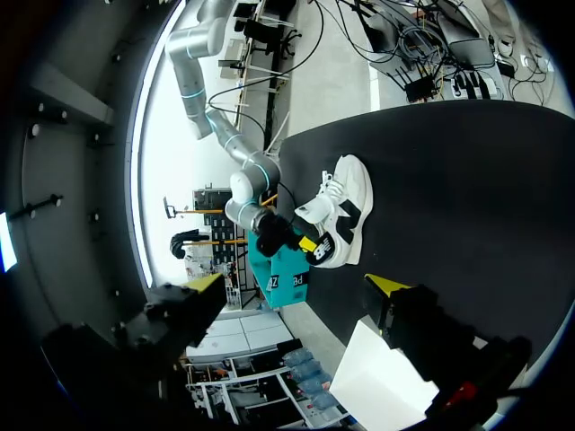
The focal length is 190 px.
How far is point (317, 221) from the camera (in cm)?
42.1
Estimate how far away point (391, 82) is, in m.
1.022
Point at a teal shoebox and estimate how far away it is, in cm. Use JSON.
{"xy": [282, 274], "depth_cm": 65.9}
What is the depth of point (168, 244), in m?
2.964
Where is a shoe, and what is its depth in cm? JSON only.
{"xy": [342, 206], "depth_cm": 43.1}
